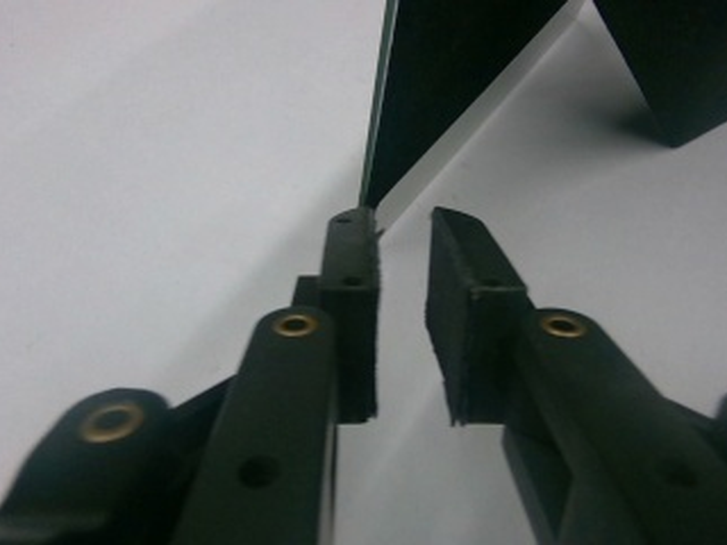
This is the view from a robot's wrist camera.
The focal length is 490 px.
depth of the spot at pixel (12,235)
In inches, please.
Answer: Around 7.2 in.
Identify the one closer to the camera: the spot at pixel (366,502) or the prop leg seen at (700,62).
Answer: The spot at pixel (366,502).
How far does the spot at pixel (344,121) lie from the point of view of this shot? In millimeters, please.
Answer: Around 200 mm.
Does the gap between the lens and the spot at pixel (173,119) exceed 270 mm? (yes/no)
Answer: No.
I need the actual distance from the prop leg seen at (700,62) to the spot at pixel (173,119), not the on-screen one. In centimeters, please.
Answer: Around 19.8 cm.
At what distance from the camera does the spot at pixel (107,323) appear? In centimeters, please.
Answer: Around 15.8 cm.
